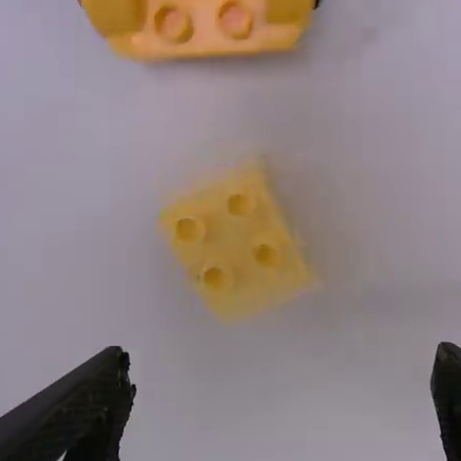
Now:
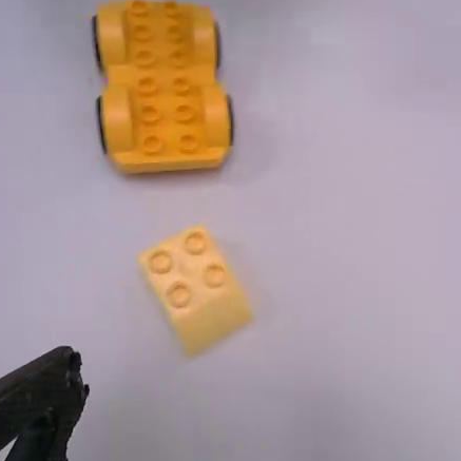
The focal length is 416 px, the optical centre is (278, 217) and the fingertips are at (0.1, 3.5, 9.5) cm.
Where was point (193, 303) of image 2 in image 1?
[233, 278]
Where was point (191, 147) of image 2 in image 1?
[240, 25]
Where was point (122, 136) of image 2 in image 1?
[114, 9]
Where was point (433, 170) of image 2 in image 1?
out of view
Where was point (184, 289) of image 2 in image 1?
[221, 263]
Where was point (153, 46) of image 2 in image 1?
out of view
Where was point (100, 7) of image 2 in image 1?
out of view
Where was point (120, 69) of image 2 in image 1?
out of view
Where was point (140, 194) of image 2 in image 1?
[171, 86]
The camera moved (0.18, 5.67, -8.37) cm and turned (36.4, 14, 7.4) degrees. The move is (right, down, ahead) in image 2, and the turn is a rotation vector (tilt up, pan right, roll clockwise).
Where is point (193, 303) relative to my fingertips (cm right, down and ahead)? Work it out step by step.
Same point in image 1: (233, 278)
Lens distortion: small
Without the rotation = (233, 278) rotated by (-36.4, -14, -7.4) degrees = (114, 669)
Parallax in y = 669 - 303 = 366 px
Pixels from centre = 669 - 217 = 452 px
Depth = (focal length · move down - pixels from centre · move ahead) / parallax = (416 · 5.67 - 452 · (-8.37)) / 366 = (2358.72 - (-3783.24)) / 366 = 6141.96 / 366 = 16.8 cm
Right of the camera = (x - centre x) · depth / focal length = (193 - 278) · 16.8 / 416 = -3.4 cm
Down from the camera = (y - centre y) · depth / focal length = (303 - 217) · 16.8 / 416 = 3.5 cm
From the fingertips = (right, down, depth) - fingertips = (-3.4, 3.5, 16.8) - (0.1, 3.5, 9.5) = (-3.5, 0.0, 7.3) cm
Between the fingers? no
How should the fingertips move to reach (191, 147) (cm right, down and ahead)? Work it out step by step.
Same point in image 1: (240, 25)
Lens distortion: small
Without the rotation = (240, 25) rotated by (-36.4, -14, -7.4) degrees = (129, 314)
Parallax in y = 314 - 147 = 167 px
Pixels from centre = 314 - 217 = 97 px
Depth = (focal length · move down - pixels from centre · move ahead) / parallax = (416 · 5.67 - 97 · (-8.37)) / 167 = (2358.72 - (-811.89)) / 167 = 3170.61 / 167 = 19.0 cm
Right of the camera = (x - centre x) · depth / focal length = (191 - 278) · 19.0 / 416 = -4.0 cm
Down from the camera = (y - centre y) · depth / focal length = (147 - 217) · 19.0 / 416 = -3.2 cm
From the fingertips = (right, down, depth) - fingertips = (-4.0, -3.2, 19.0) - (0.1, 3.5, 9.5) = (-4.1, -6.7, 9.5) cm
Between the fingers? no
